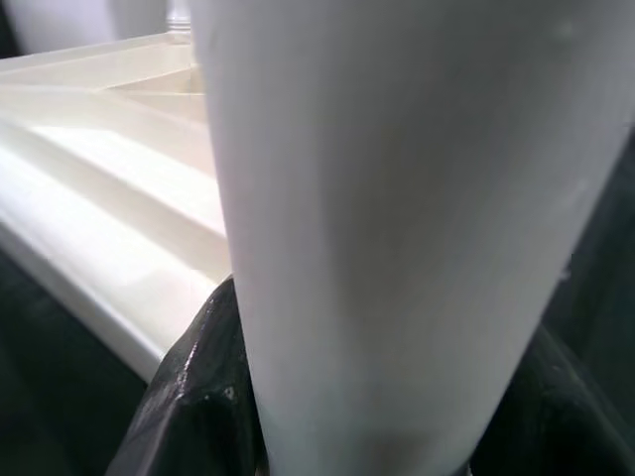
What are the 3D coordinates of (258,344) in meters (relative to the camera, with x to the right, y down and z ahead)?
(-0.008, 0.017, 0.059)

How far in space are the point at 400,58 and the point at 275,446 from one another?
0.190 ft

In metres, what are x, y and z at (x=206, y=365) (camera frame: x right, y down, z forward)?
(-0.016, 0.020, 0.059)

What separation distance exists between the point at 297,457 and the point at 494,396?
1.21 inches

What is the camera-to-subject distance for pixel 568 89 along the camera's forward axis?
4.5 centimetres

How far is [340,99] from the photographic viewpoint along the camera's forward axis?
0.143ft

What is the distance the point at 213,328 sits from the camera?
0.064 metres

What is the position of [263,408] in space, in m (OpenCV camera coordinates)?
(-0.008, 0.027, 0.062)

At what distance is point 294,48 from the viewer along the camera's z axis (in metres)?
0.043

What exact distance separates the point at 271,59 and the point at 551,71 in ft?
0.100

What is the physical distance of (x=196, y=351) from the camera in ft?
0.200

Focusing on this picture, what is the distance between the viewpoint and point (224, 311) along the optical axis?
67 millimetres

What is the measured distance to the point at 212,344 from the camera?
0.203 ft

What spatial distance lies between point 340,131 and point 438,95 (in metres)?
0.011

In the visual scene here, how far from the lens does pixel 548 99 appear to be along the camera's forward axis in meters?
0.044

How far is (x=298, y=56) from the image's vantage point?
43mm
